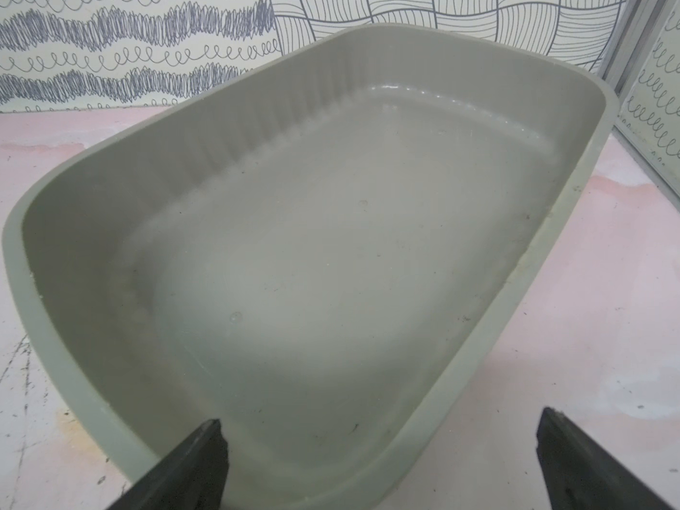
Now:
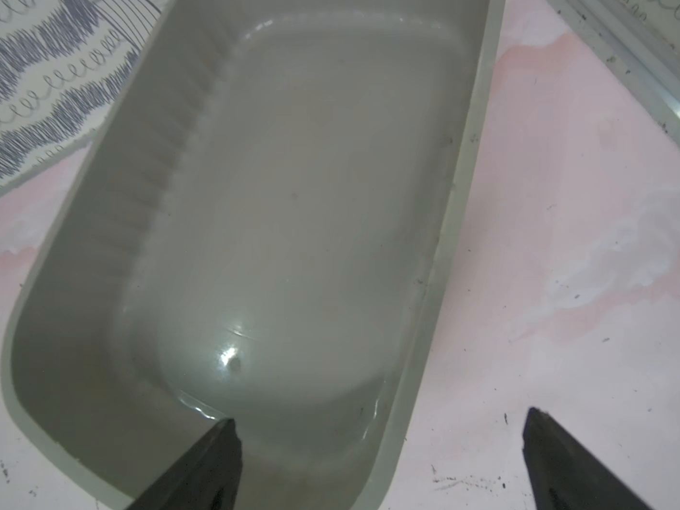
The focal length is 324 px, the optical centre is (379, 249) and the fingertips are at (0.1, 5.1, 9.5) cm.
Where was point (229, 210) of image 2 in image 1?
[293, 192]
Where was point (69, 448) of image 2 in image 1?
[47, 304]
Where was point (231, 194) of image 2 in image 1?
[300, 182]
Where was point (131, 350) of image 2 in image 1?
[137, 261]
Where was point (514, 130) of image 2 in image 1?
[591, 233]
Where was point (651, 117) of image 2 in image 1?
out of view
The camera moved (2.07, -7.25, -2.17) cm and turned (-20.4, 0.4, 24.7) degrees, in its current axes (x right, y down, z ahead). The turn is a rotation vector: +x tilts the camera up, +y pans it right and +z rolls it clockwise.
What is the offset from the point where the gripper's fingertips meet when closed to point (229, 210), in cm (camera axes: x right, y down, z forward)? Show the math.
In image 1: (293, 192)
Lens distortion: small
Without the rotation = (293, 192) rotated by (20.4, -0.4, -24.7) degrees = (236, 113)
Shift in y = 113 - 210 = -97 px
Pixels from centre = 113 - 249 = -136 px
Depth = (focal length * move down - pixels from centre * move ahead) / shift = (324 * (-7.25) - (-136) * (-2.17)) / (-97) = (-2349 - 295.12) / (-97) = -2644.12 / (-97) = 27.3 cm
Right of the camera ~ -12.7 cm
Down from the camera ~ -3.1 cm
From the fingertips = (right, down, depth) - fingertips = (-12.7, -3.1, 27.3) - (0.1, 5.1, 9.5) = (-12.8, -8.2, 17.8) cm
Between the fingers? no
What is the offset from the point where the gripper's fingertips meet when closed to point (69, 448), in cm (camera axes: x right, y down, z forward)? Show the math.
In image 1: (47, 304)
Lens distortion: small, but non-square pixels can throw off triangulation
Depth ~ 17.3 cm
Right of the camera ~ -16.6 cm
Down from the camera ~ 10.0 cm
From the fingertips = (right, down, depth) - fingertips = (-16.6, 10.0, 17.3) - (0.1, 5.1, 9.5) = (-16.7, 4.9, 7.8) cm
Between the fingers? no
